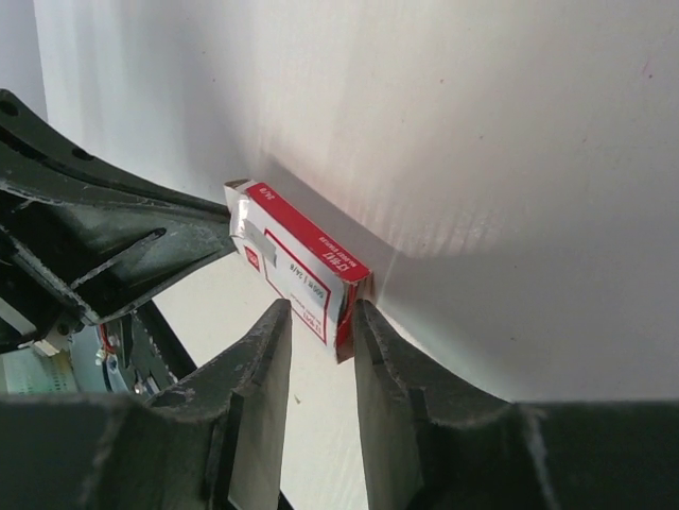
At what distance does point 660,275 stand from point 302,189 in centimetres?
12.0

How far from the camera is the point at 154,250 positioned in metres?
0.197

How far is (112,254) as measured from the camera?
194mm

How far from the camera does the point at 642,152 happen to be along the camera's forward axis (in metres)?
0.089

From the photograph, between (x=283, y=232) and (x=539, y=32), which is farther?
(x=283, y=232)

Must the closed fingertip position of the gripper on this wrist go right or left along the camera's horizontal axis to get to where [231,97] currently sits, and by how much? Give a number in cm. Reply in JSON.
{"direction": "left", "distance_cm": 4.4}

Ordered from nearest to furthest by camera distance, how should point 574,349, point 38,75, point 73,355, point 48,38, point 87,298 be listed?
point 574,349 < point 87,298 < point 48,38 < point 38,75 < point 73,355

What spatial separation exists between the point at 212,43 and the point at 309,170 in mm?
92

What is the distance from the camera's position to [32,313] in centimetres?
19.0

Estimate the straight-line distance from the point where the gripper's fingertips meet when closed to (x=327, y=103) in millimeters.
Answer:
70

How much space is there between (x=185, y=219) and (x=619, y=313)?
15.6cm

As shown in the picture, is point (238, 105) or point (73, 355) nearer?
point (238, 105)

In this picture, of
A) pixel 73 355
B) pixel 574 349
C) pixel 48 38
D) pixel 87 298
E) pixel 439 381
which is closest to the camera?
pixel 439 381

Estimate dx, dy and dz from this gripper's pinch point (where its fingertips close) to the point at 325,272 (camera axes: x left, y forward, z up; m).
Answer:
(-0.001, 0.000, 0.012)

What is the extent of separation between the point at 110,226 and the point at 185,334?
145mm

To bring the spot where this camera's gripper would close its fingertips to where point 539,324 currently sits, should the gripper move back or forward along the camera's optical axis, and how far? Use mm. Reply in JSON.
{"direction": "back", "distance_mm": 38}

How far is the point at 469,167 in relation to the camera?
11.9 cm

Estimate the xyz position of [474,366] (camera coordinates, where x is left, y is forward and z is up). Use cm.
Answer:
(-3.8, 12.9, -3.1)

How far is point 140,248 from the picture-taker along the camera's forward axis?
0.196 m

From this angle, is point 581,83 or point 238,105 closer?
point 581,83

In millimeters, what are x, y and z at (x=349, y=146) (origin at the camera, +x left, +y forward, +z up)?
(-3, 152, 36)

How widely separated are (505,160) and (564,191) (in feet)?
0.052

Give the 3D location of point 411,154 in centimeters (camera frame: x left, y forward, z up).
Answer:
(-2.1, 13.3, 2.9)

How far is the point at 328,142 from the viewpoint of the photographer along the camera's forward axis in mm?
160

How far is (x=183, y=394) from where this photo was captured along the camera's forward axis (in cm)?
7.4

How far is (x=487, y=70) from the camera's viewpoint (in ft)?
0.360

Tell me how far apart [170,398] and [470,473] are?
48mm
